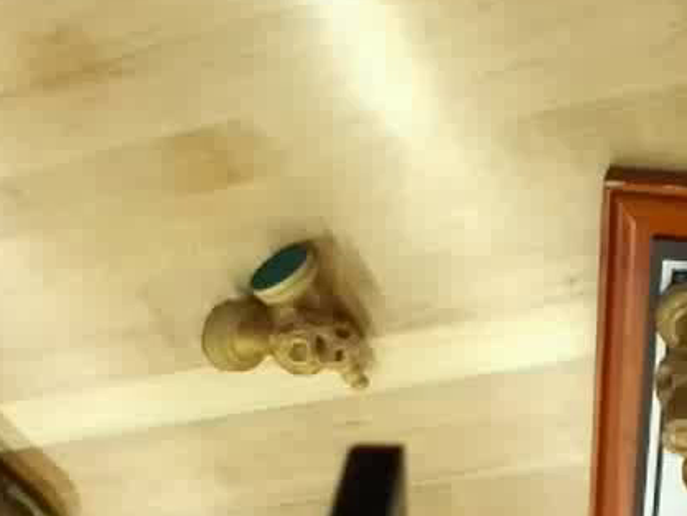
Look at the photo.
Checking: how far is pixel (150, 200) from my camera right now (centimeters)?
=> Around 50.8 centimeters.
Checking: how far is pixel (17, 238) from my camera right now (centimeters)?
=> Around 54.0 centimeters.
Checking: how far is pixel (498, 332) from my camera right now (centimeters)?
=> Around 48.8 centimeters.
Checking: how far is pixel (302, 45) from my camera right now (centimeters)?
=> Around 45.2 centimeters.
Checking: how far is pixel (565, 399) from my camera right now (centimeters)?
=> Around 49.4 centimeters.
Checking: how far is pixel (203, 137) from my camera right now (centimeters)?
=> Around 48.6 centimeters.
